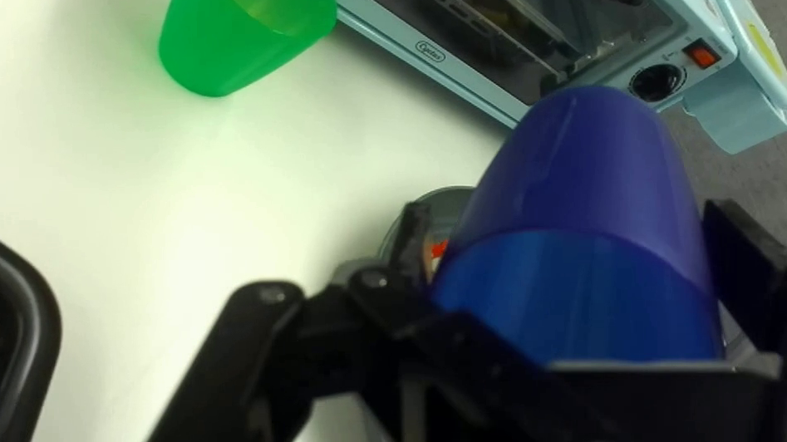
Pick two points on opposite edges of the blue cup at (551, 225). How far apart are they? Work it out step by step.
True span ≈ 6.1 cm
Edges: (455, 228), (700, 222)
Span in pixels = √((700 - 455)² + (228 - 222)²) = 245 px
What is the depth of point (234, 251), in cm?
31.1
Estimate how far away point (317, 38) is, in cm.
31.5
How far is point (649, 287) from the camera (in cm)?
12.3
